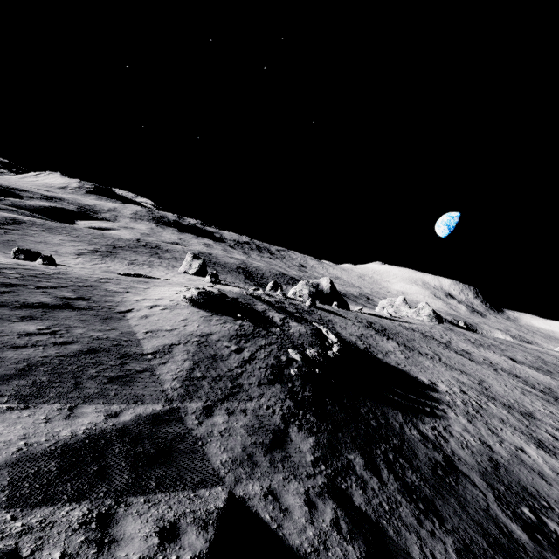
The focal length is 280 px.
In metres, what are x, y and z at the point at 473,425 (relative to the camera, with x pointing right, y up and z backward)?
(13.48, -10.15, -19.39)

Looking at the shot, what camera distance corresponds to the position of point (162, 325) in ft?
51.6

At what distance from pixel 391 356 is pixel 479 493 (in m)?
19.1

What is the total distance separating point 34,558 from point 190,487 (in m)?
3.39

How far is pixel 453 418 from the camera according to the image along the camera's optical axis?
19.5m

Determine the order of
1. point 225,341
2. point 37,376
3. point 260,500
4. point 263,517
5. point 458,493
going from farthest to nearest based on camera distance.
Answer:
point 225,341
point 458,493
point 37,376
point 260,500
point 263,517

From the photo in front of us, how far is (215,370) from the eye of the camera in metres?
13.2

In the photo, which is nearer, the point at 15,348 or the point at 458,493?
the point at 15,348

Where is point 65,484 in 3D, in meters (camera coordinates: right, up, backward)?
(-3.82, -3.66, -5.00)

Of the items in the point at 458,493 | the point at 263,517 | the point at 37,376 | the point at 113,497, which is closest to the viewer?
the point at 113,497

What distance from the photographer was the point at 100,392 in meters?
8.83

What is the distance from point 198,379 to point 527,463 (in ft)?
64.3

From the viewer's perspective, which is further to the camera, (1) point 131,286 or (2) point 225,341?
(1) point 131,286

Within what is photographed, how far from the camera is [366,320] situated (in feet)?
163

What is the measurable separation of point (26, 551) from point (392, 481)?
10804 mm

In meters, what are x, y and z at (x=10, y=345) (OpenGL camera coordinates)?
(-8.89, -2.18, -9.25)

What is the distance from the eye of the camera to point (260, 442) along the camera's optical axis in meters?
9.55

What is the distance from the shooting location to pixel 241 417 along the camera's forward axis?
34.8ft

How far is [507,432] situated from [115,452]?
2515 cm

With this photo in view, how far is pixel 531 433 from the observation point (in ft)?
68.9

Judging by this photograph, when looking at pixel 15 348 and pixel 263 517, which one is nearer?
pixel 263 517

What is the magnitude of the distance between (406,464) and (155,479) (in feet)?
34.9

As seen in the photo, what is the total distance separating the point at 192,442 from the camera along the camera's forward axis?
27.0 ft
